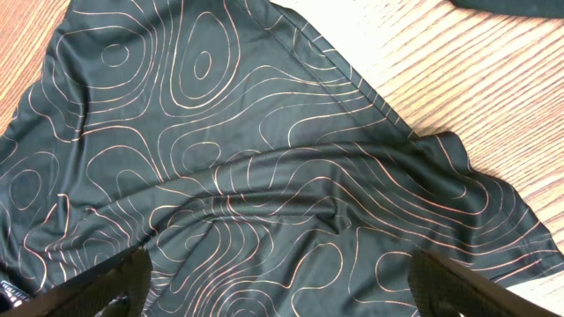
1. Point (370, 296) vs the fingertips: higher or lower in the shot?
lower
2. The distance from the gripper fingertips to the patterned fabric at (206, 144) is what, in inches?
7.8 inches
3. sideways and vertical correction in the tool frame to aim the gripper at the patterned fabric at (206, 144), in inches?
2.8 inches to the left, 1.3 inches down
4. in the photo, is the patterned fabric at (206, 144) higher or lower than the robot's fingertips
higher
